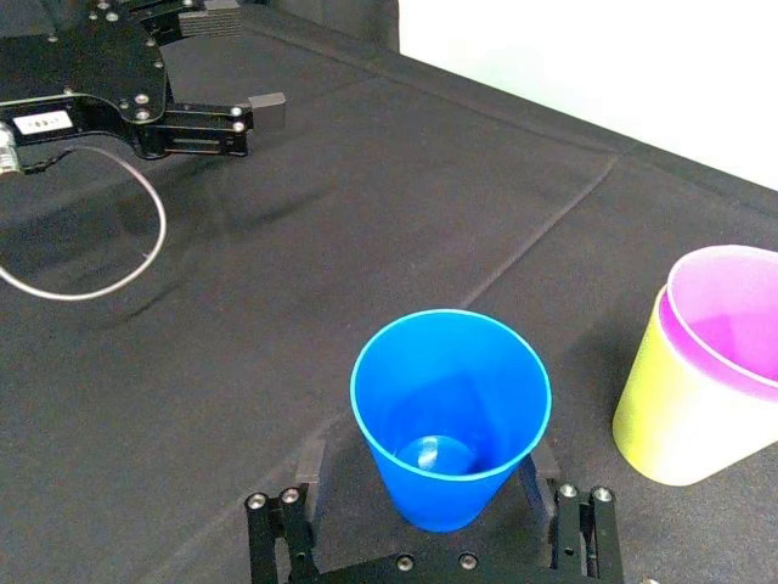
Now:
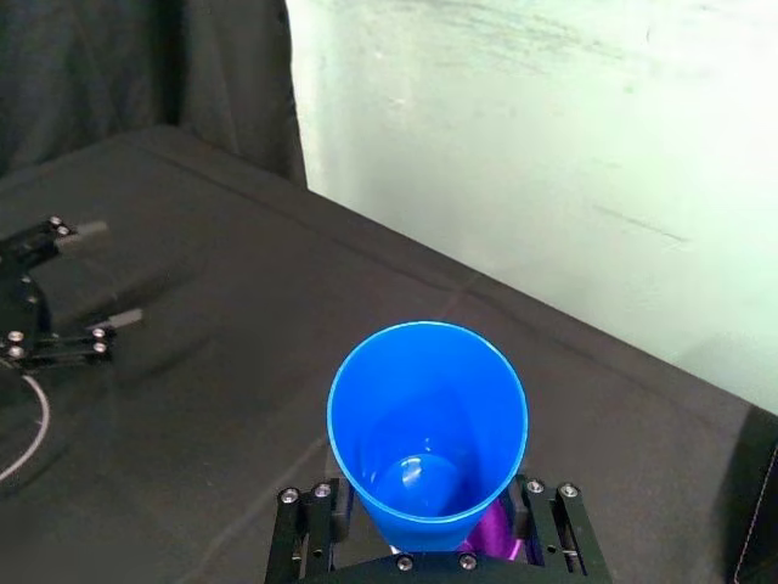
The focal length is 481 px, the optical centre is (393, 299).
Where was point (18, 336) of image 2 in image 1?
[146, 100]
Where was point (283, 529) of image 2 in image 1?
on the gripper
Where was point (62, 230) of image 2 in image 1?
[187, 2]
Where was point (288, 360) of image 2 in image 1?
[424, 212]
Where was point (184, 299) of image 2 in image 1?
[295, 153]
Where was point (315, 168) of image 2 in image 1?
hidden
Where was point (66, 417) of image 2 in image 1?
[175, 254]
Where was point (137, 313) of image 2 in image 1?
[281, 96]
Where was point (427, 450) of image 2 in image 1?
moved
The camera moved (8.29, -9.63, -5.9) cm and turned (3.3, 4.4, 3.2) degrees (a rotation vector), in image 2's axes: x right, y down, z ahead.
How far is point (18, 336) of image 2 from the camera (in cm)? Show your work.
Same point in image 1: (146, 100)
Lens distortion: small
With the camera's turn undone = (146, 100) rotated by (-3.3, -4.4, -3.2) degrees = (93, 139)
Shift in y = 139 - 336 = -197 px
Pixels from centre = 139 - 299 = -160 px
Depth = (focal length * move down - pixels from centre * move ahead) / shift = (481 * (-9.63) - (-160) * (-5.9)) / (-197) = (-4632.03 - 944) / (-197) = -5576.03 / (-197) = 28.3 cm
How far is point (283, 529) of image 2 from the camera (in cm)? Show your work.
Same point in image 1: it moves with the camera, so can't triangulate
Depth ≈ 14.1 cm
